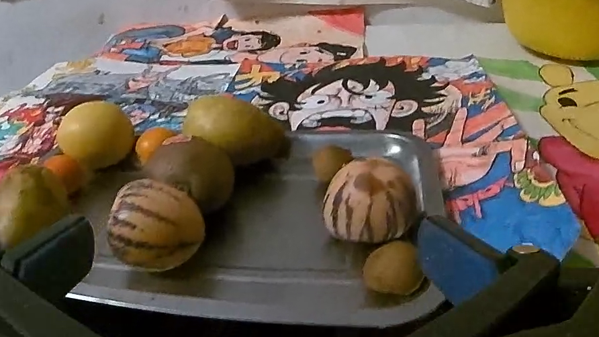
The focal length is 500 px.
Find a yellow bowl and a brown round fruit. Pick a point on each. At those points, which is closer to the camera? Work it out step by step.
Yellow bowl: at (583, 19), depth ≈ 43.3 cm
Brown round fruit: at (154, 225), depth ≈ 24.5 cm
Comparison: 24.5 < 43.3
Answer: brown round fruit
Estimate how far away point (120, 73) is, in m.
0.587
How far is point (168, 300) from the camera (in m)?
0.223
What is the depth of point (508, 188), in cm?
26.8
